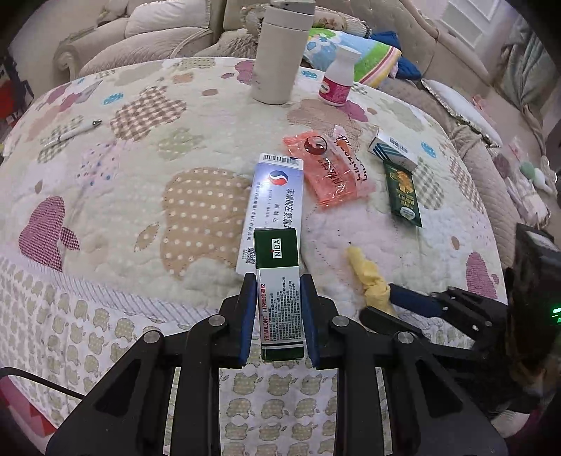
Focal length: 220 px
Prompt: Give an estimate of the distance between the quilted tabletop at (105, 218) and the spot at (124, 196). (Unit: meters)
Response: It comes to 0.030 meters.

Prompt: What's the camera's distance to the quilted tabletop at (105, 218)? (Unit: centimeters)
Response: The camera is 16.2 centimeters from the quilted tabletop at (105, 218).

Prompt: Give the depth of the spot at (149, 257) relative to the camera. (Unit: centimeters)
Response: The depth is 15.8 centimeters.

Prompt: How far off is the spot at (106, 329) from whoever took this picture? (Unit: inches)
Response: The camera is 4.8 inches from the spot at (106, 329).

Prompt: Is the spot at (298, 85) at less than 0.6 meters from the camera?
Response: yes

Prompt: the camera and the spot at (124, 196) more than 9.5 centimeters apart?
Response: yes

